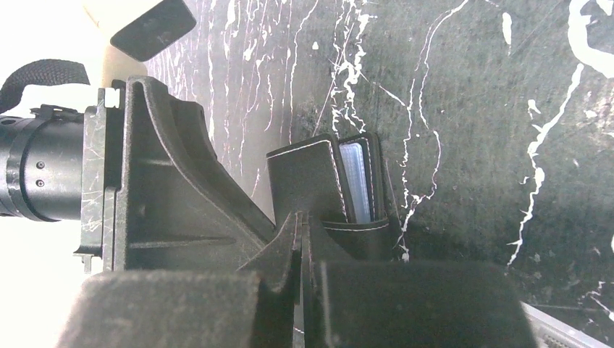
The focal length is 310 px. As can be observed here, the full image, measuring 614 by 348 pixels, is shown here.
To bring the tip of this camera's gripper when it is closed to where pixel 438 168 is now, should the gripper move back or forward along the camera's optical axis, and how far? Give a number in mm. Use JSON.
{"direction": "back", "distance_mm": 21}

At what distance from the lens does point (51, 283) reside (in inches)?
24.73

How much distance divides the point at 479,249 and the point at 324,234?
0.06 m

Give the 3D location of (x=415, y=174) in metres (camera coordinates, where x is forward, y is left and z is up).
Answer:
(0.137, -0.047, 0.001)

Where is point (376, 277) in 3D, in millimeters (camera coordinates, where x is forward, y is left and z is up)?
(33, -7, -10)

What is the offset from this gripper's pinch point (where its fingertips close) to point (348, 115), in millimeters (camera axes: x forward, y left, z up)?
(16, -24, 51)

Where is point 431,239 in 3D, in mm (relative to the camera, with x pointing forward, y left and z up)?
(133, -53, -27)

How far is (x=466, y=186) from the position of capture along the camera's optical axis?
0.392 feet

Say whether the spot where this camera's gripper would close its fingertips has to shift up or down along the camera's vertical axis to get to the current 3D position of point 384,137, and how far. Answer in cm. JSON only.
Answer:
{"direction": "up", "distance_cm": 3.8}

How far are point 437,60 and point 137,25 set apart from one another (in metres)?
0.15

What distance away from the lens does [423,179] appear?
5.27 inches

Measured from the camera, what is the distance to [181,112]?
17.0cm

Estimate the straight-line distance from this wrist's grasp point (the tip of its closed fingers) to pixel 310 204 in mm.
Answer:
11

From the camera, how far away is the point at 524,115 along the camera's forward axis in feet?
0.34

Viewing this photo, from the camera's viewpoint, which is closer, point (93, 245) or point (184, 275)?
point (184, 275)

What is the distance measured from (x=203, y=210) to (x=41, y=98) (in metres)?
0.10

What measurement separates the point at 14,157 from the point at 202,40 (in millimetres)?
213

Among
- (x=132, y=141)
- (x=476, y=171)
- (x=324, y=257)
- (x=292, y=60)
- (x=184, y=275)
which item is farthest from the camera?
(x=292, y=60)

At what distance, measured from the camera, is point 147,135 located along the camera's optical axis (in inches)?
5.83

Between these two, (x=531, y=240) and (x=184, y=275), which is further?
(x=531, y=240)

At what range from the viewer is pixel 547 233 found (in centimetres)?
10.0

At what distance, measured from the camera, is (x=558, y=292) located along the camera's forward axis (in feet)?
0.32

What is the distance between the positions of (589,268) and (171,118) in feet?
0.56

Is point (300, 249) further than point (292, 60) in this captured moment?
No

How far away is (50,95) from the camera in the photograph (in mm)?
153

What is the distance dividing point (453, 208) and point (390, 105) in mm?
53

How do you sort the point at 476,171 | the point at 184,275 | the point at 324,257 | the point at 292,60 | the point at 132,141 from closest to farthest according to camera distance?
1. the point at 184,275
2. the point at 324,257
3. the point at 476,171
4. the point at 132,141
5. the point at 292,60
